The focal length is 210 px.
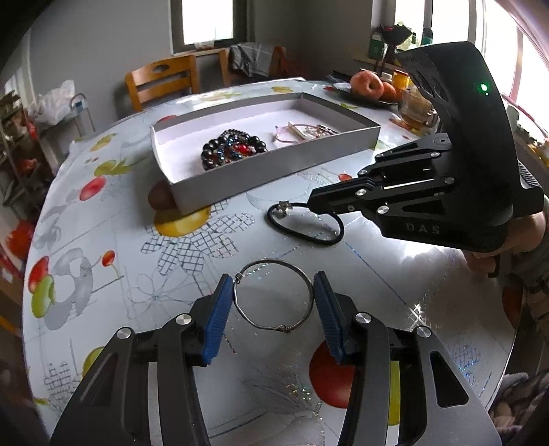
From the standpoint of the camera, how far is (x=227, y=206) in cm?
19.2

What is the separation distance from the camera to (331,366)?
0.104 meters

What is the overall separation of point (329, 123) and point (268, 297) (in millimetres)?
318

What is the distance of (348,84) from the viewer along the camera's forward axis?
0.547 meters

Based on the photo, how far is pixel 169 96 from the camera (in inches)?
37.62

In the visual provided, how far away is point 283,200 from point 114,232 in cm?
17.6

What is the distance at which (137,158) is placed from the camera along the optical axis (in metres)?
0.264

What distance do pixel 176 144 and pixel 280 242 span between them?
23.4 cm

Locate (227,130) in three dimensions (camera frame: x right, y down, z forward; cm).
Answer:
(-7.3, -14.8, 29.6)

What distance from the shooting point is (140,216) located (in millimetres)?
184

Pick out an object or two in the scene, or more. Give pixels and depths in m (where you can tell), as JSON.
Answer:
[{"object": "thin silver bangle", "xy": [275, 298]}, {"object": "shallow grey box", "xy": [275, 165], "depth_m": 0.202}, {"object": "glass jar", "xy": [415, 106]}, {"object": "black cord bracelet", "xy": [305, 230]}]

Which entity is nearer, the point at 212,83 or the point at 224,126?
the point at 224,126

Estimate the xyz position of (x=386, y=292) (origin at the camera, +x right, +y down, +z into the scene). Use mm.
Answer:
(83, 48, 136)

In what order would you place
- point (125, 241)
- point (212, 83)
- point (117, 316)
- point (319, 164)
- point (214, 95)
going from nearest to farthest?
point (117, 316), point (125, 241), point (319, 164), point (214, 95), point (212, 83)

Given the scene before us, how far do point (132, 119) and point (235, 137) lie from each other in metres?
0.397

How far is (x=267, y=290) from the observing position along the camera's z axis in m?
0.139

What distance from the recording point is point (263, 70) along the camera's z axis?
1.003 meters

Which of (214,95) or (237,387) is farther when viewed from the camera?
(214,95)
